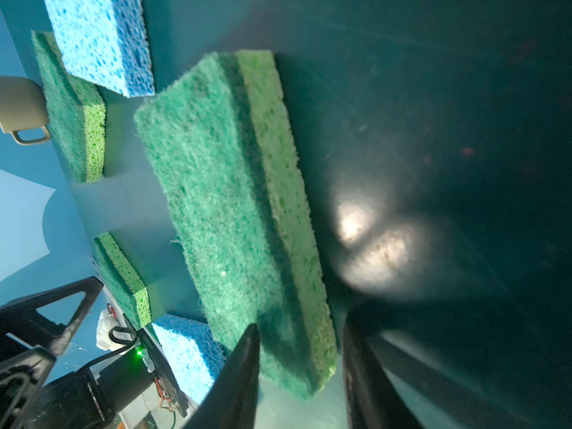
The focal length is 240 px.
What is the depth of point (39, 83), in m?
0.35
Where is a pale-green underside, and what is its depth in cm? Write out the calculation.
Position in the image: (226, 193)
Opposite edges: (198, 62), (273, 381)
Size in pixels = sqrt((273 - 198)^2 + (381 - 62)^2) = 328 px
Actual size: about 10.8 cm
Depth = focal length * actual size / size in pixels = 240 * 10.8 / 328 = 7.9 cm
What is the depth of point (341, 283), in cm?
9.1
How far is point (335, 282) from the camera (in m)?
0.09
